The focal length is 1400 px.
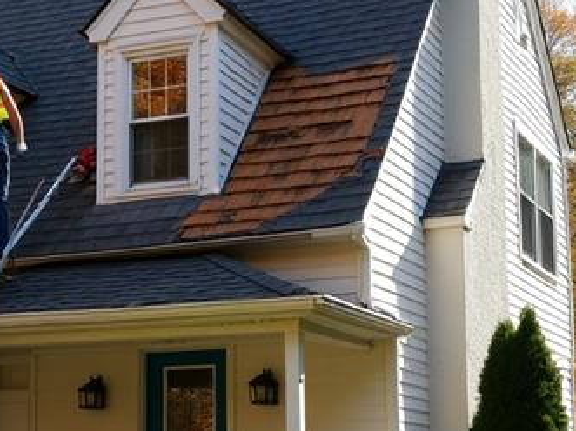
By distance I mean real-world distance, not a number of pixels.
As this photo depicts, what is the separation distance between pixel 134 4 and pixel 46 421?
429 cm

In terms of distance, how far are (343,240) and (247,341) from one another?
1459 millimetres

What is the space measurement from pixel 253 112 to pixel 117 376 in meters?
3.00

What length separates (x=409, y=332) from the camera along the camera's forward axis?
42.6 ft

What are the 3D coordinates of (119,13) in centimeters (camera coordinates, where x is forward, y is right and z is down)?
(1409, -170, -205)

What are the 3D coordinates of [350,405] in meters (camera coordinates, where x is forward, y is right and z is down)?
(12.99, 0.57, 1.75)

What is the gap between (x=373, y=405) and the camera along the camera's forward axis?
12.9 metres

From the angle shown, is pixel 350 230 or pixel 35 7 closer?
pixel 350 230

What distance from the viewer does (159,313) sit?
1121 cm

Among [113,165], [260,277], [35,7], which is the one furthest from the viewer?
[35,7]

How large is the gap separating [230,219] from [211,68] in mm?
1615

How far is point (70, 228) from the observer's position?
13654 mm

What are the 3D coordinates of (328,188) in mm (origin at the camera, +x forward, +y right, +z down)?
(12892, 354, -244)

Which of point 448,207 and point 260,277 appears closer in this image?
point 260,277

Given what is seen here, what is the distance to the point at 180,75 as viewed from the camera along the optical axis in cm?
1408

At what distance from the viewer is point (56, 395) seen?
45.0 feet

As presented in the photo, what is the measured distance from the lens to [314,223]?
12463mm

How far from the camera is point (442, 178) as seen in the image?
15013 mm

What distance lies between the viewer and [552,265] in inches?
735

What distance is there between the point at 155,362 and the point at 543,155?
734 cm

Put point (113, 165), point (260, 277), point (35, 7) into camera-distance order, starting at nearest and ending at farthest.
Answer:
1. point (260, 277)
2. point (113, 165)
3. point (35, 7)

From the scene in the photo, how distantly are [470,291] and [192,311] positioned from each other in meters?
4.11

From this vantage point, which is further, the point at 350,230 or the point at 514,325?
the point at 514,325
